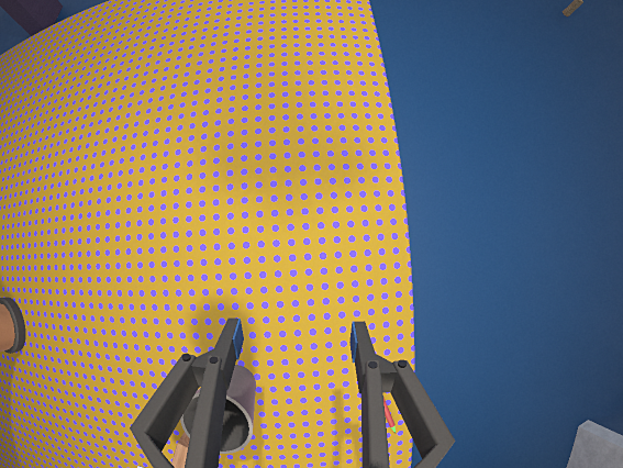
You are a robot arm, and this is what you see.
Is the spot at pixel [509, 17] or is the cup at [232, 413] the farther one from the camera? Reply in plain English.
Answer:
My answer is the spot at pixel [509, 17].
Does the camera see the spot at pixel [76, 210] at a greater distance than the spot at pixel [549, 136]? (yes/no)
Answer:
No.
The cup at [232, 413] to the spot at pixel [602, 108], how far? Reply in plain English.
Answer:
About 226.6 cm, straight-line.
